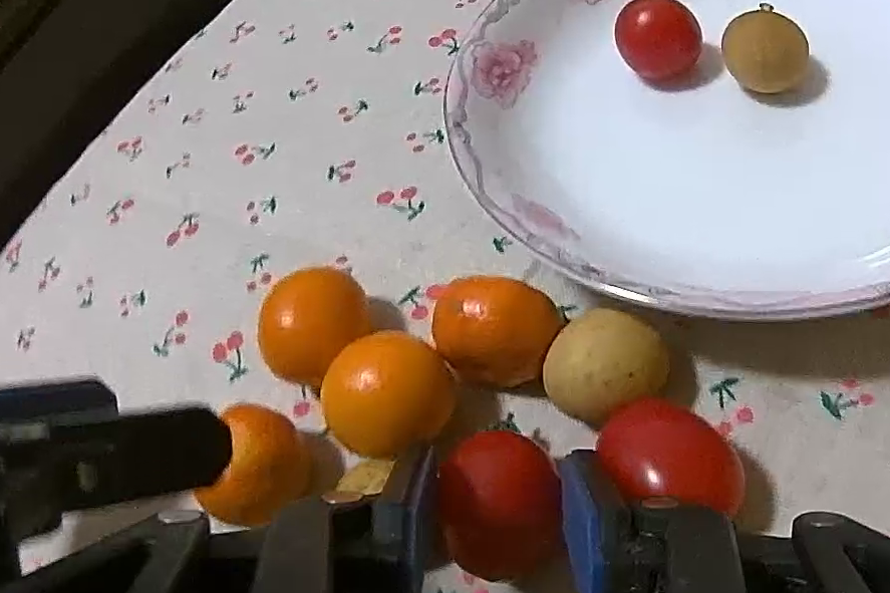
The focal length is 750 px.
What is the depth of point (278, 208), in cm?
27.0
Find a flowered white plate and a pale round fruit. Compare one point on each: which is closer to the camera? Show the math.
Flowered white plate: pixel (841, 195), depth ≈ 19.7 cm
Pale round fruit: pixel (607, 362), depth ≈ 17.3 cm
Comparison: 17.3 < 19.7
Closer: pale round fruit
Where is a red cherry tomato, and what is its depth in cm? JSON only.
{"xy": [657, 31], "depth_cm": 22.5}
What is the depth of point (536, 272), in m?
0.220
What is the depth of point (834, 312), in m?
0.148
